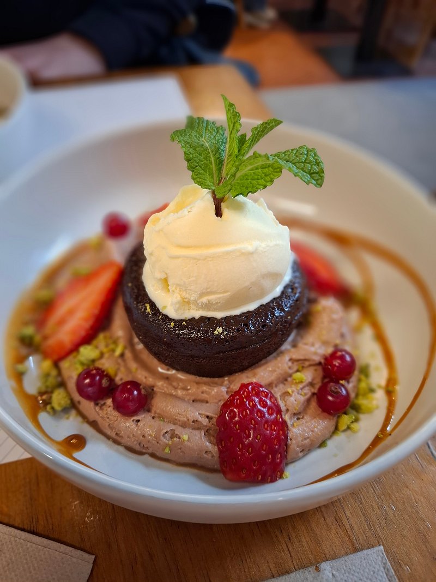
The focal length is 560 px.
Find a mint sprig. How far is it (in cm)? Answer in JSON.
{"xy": [235, 160], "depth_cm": 19.3}
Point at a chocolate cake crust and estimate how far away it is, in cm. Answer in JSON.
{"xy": [212, 332], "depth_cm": 20.5}
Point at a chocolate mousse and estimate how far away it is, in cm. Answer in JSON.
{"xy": [204, 397], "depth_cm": 21.0}
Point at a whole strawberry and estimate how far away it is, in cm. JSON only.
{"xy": [251, 435], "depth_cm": 18.4}
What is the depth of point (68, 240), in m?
0.29
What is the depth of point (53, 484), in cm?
19.1
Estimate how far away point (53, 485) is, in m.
0.19
